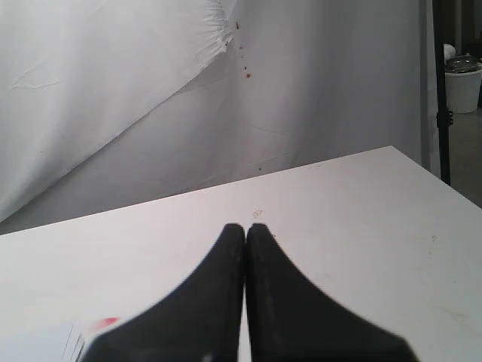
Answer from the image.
the paper @ [38, 345] along-axis offset from the fingertips - 21 cm
the paper @ [38, 345] in-plane fingertip correction - left 22 cm and down 25 cm
